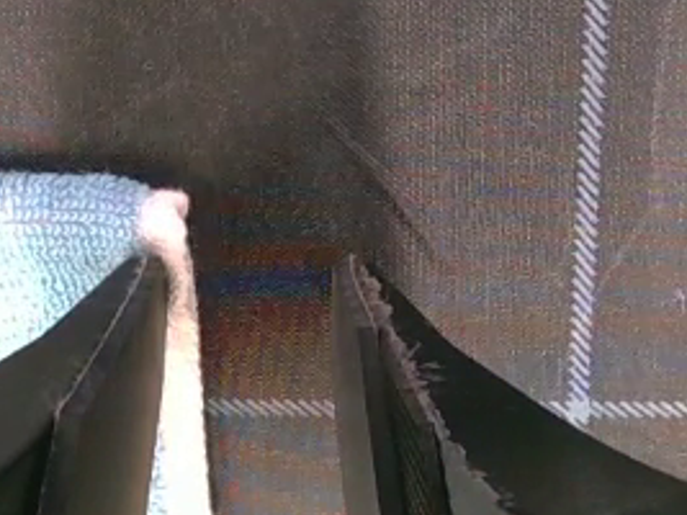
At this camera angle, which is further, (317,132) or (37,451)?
(317,132)

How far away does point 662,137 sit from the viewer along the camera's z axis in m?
0.15

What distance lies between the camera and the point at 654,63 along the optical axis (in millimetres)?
142

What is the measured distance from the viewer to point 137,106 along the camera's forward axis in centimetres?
14.5

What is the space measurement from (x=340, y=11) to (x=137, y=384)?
0.197 ft

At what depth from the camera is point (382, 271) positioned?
0.498ft

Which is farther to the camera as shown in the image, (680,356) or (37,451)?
(680,356)

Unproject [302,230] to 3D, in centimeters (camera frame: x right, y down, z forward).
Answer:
(-0.6, -0.4, 15.1)

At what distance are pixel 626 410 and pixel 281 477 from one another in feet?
0.18

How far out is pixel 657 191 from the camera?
148 mm

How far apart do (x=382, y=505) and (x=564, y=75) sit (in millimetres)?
71

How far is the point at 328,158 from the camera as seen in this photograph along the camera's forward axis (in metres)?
0.15

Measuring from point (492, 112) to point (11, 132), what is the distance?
7.1 centimetres

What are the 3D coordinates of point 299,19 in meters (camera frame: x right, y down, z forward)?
(-0.006, -0.034, 0.140)

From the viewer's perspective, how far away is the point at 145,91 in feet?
0.47

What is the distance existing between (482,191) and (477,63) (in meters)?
0.02

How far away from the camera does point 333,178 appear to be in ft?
0.49

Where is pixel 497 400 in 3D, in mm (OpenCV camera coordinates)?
(14, 13, 98)

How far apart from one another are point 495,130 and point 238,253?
4.2cm

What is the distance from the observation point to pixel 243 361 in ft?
0.52

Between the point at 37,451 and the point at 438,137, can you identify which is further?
the point at 438,137
